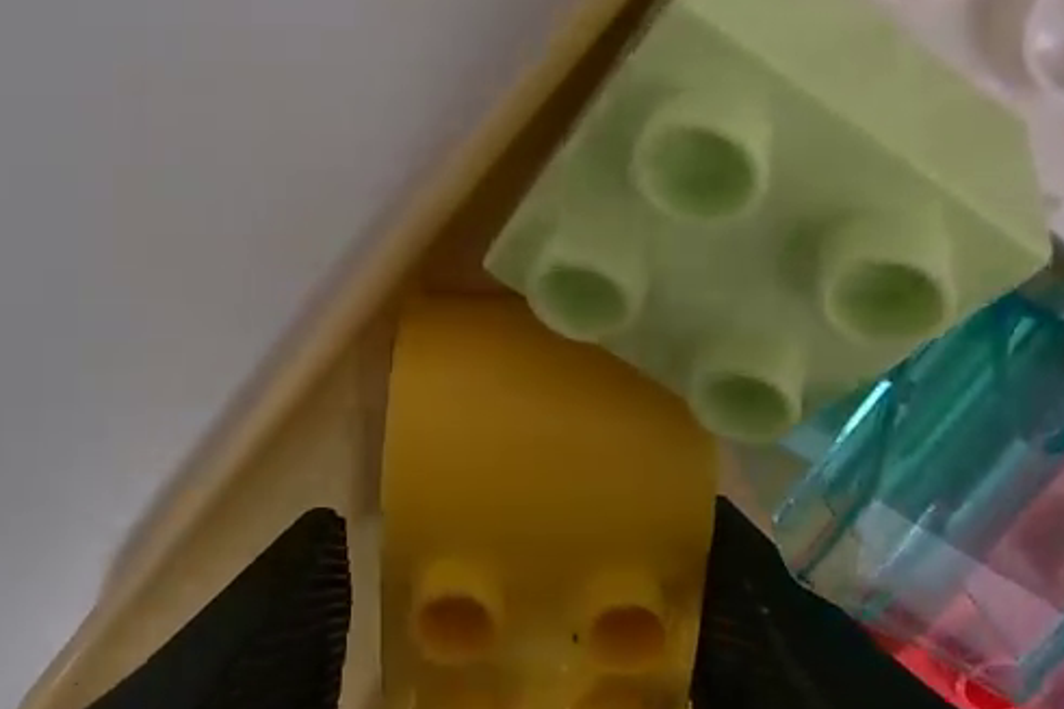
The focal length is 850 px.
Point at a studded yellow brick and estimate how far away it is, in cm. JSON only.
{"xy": [549, 460], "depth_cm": 8.1}
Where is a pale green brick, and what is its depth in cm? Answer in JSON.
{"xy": [776, 178], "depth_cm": 6.6}
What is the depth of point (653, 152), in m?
0.07
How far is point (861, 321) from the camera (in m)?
0.07
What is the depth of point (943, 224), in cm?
6.4
